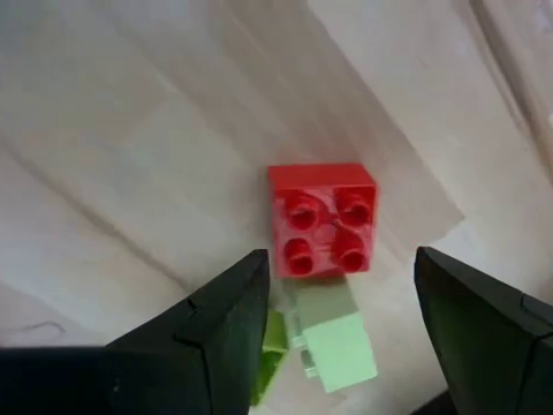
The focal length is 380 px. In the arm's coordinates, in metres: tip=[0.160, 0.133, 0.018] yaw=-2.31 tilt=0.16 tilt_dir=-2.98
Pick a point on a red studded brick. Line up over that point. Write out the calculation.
Red studded brick: pixel (325, 219)
Where the gripper would land: (347, 258)
Offset right in the picture ≈ -0.007 m
Offset up in the picture ≈ 0.012 m
Picture right, in the arm's axes = (cos(yaw), sin(yaw)) = (cos(-2.31), sin(-2.31)) = (-0.674, -0.739)
Picture up, in the arm's axes = (-sin(yaw), cos(yaw)) = (0.739, -0.674)
Move = offset right · picture right + offset up · picture up = -0.007 · (-0.674, -0.739) + 0.012 · (0.739, -0.674) = (0.014, -0.003) m
New position = tip + move = (0.160, 0.133) + (0.014, -0.003) = (0.174, 0.130) m
Length of the move = √(0.014² + (-0.003)²) = 0.014 m
Lined up to begin with (within 0.02 m)? 0.014 < 0.02, so yes
